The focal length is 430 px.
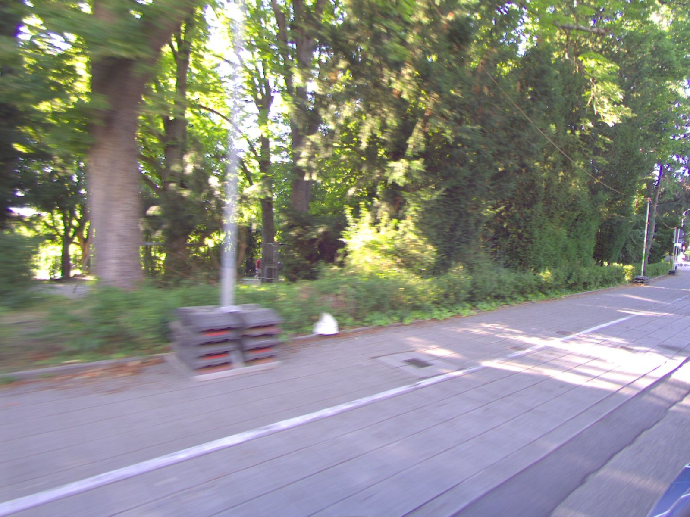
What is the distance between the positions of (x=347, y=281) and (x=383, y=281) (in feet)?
2.25

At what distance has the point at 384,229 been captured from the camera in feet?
32.4

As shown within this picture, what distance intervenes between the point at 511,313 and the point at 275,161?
9.43m

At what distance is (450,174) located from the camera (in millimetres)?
8467

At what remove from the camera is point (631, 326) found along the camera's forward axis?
24.9ft

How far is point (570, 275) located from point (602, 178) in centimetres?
386

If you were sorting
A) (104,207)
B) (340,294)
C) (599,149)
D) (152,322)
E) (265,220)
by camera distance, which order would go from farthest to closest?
1. (265,220)
2. (599,149)
3. (340,294)
4. (104,207)
5. (152,322)

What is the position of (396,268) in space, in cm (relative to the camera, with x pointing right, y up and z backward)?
(106, -19, -874)

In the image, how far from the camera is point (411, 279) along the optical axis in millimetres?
7419

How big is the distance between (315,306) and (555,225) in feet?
30.2

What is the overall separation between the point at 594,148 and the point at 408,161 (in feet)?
35.5

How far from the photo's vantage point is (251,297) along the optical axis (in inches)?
218

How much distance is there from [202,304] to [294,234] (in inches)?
294

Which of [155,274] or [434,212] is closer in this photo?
[434,212]

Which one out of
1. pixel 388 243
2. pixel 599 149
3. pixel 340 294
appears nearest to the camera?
pixel 340 294

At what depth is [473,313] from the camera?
8.19 meters

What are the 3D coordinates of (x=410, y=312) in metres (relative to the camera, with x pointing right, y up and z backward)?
(1.15, -0.91, -7.45)

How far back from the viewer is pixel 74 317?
14.4 ft

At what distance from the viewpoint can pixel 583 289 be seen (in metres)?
13.0

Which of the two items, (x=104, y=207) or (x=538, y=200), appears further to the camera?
(x=538, y=200)

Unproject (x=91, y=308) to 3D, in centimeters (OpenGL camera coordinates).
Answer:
(-251, -48, -431)

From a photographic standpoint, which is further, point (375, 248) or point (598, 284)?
point (598, 284)

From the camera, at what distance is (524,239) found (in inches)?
467
